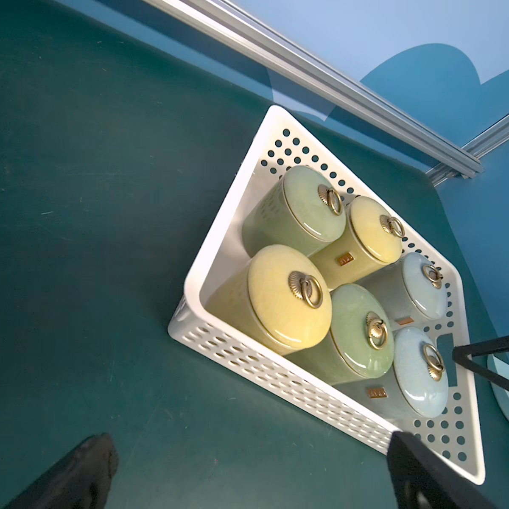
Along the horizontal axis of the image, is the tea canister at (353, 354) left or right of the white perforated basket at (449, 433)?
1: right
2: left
2
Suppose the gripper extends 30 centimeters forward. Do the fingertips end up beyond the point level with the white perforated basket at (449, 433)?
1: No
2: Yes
2
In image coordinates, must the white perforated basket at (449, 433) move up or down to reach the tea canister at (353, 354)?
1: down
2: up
2
